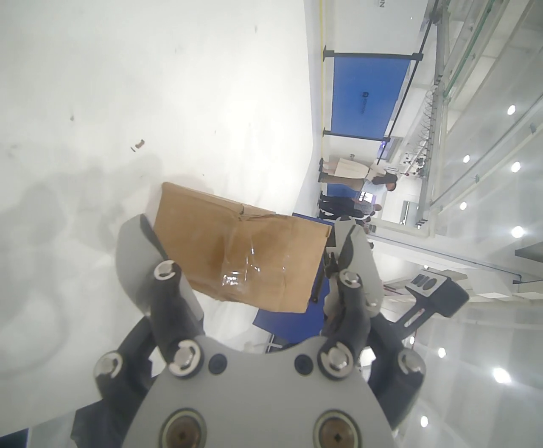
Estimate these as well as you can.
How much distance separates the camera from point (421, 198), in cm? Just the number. 550.6
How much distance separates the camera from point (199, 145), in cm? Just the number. 20.1
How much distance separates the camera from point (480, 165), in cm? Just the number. 405.9
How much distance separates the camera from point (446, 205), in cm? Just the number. 507.9
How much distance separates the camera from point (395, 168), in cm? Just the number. 575.9
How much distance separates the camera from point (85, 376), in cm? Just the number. 14.7
